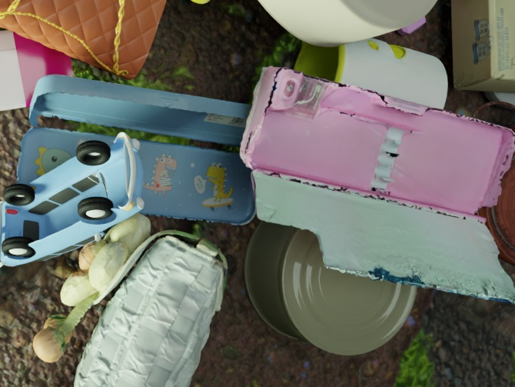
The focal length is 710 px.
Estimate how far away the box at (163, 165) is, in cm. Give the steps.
Edge pixels: (20, 146), (252, 182)
Real size ≈ 19.3 cm
Size in the image = √((252 - 20)² + (182 - 146)²) = 235 px
Depth = focal length · real size / size in the image = 710 · 19.3 / 235 = 58.3 cm
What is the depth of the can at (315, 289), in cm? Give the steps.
Edge pixels: (247, 246), (402, 327)
Real size ≈ 14.9 cm
Size in the image = √((402 - 247)² + (327 - 246)²) = 175 px
Depth = focal length · real size / size in the image = 710 · 14.9 / 175 = 60.5 cm
